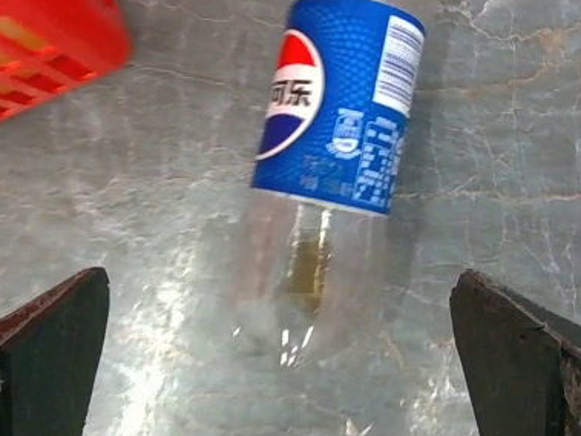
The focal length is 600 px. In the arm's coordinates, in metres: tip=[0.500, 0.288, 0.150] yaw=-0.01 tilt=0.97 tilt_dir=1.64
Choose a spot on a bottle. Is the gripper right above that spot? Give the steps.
Bottle: pixel (308, 278)
Where the gripper would land: (306, 274)
Offset right in the image: about 0.001 m
Offset up in the image: about -0.001 m
Image right, in the arm's axes = (cos(yaw), sin(yaw)) = (cos(-0.01), sin(-0.01)) = (1.000, -0.010)
Image up, in the arm's axes = (-sin(yaw), cos(yaw)) = (0.010, 1.000)
Move = offset right * image right + offset up * image up = 0.001 * (1.000, -0.010) + (-0.001) * (0.010, 1.000) = (0.001, -0.001) m
New position = tip + move = (0.500, 0.288) + (0.001, -0.001) = (0.501, 0.287) m
Length of the move = sqrt(0.001^2 + (-0.001)^2) = 0.001 m
Lined up (within 0.02 m)? 0.001 < 0.02, so yes
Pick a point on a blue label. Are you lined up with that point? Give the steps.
Blue label: pixel (348, 56)
Where the gripper would land: (306, 274)
Offset right in the image: about 0.018 m
Offset up in the image: about 0.079 m
Image right, in the arm's axes = (cos(yaw), sin(yaw)) = (cos(-0.01), sin(-0.01)) = (1.000, -0.010)
Image up, in the arm's axes = (-sin(yaw), cos(yaw)) = (0.010, 1.000)
Move = offset right * image right + offset up * image up = 0.018 * (1.000, -0.010) + 0.079 * (0.010, 1.000) = (0.019, 0.079) m
New position = tip + move = (0.500, 0.288) + (0.019, 0.079) = (0.519, 0.367) m
Length of the move = sqrt(0.019^2 + 0.079^2) = 0.081 m
Lined up (within 0.02 m)? 0.081 >= 0.02, so no
